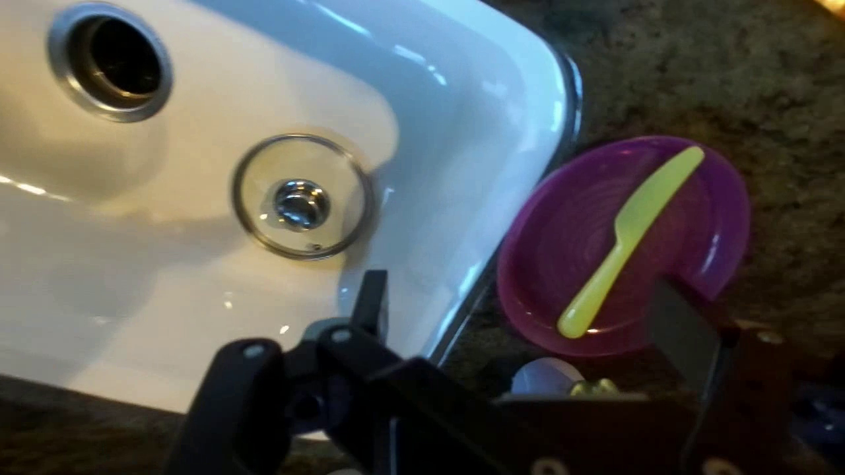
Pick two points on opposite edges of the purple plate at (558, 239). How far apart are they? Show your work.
Actual size ≈ 19.4 cm
Edges: (511, 321), (732, 166)
Size in the image = √((732 - 511)² + (321 - 166)²) = 270 px
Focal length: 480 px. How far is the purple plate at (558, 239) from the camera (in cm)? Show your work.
Depth = focal length × actual size / size in the image = 480 × 19.4 / 270 = 34.5 cm
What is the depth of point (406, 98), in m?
0.515
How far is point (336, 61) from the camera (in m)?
0.494
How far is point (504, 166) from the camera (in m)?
0.393
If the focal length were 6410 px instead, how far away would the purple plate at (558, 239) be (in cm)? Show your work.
Depth = focal length × actual size / size in the image = 6410 × 19.4 / 270 = 460.6 cm
